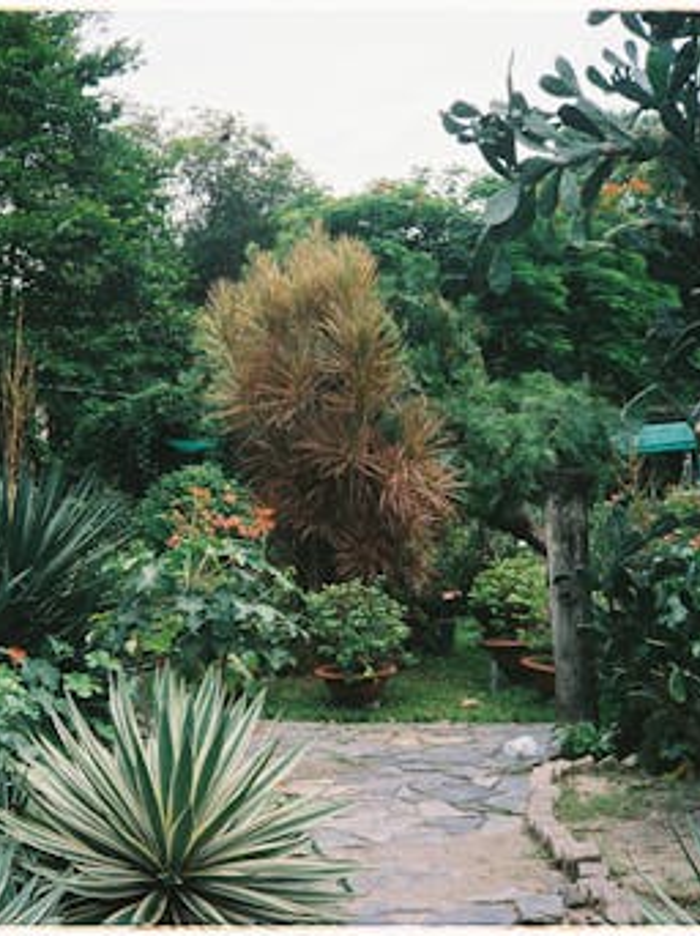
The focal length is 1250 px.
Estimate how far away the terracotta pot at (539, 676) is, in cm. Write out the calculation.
Edge pixels: (543, 656), (543, 694)
Actual size ≈ 26.3 cm
Size in the image = 694 − 656 = 38 px
Distance from the camera = focal length × actual size ÷ size in the image = 1250 × 26.3 ÷ 38 = 865.1 cm
